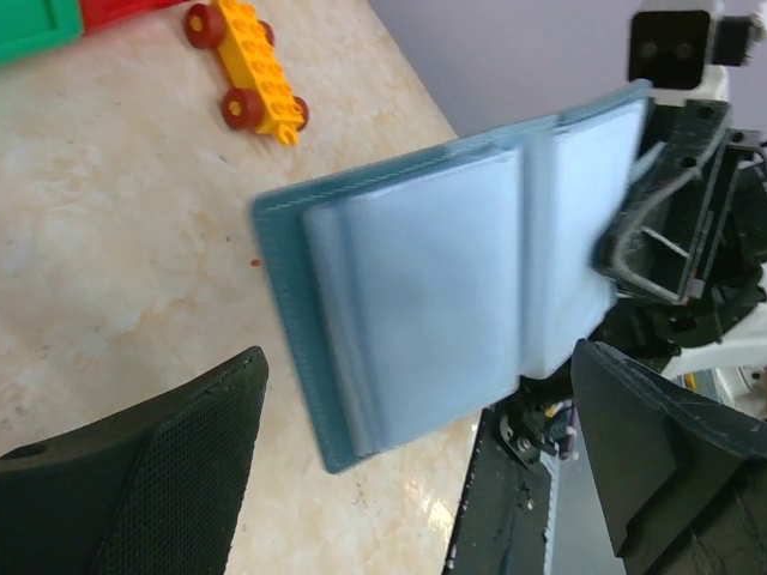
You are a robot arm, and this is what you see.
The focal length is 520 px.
[request] Given that the yellow toy brick at (264,108) won't move, must the card holder at (441,290) go left or right to reach it?
A: right
B: left
[reply] B
[request] to bring the card holder at (441,290) to the yellow toy brick at (264,108), closer to camera or farther from camera?
A: closer
B: farther
[reply] B
[request] which way does the yellow toy brick at (264,108) move in the image to get to the card holder at (441,290), up or down?
A: up
B: down
[reply] B
